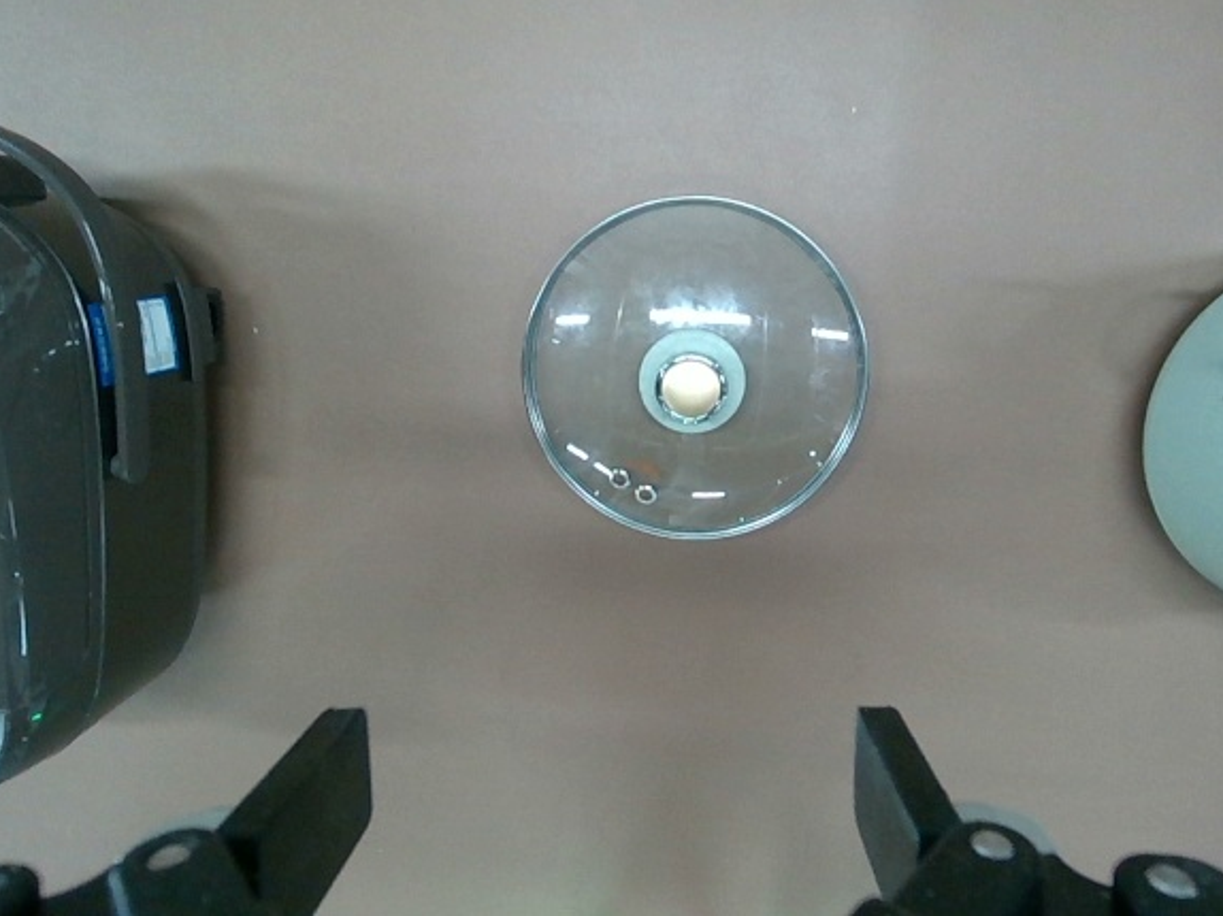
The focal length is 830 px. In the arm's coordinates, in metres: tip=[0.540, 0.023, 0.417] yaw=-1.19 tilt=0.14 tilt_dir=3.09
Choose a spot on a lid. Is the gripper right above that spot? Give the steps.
Lid: at (695, 363)
Spot straight below the gripper: (684, 389)
Gap right in the image ≈ 0.006 m
Gap up in the image ≈ 0.015 m
Image right, in the arm's axes = (cos(yaw), sin(yaw)) = (cos(-1.19), sin(-1.19)) = (0.372, -0.928)
Image up, in the arm's axes = (-sin(yaw), cos(yaw)) = (0.928, 0.372)
Move = gap right × image right + gap up × image up = 0.006 × (0.372, -0.928) + 0.015 × (0.928, 0.372) = (0.016, 0.000) m
Goal = tip + move = (0.540, 0.023) + (0.016, 0.000) = (0.556, 0.023) m
Distance to move = √(0.016² + 0.000²) = 0.016 m
Lined up (within 0.02 m)? 0.016 < 0.02, so yes
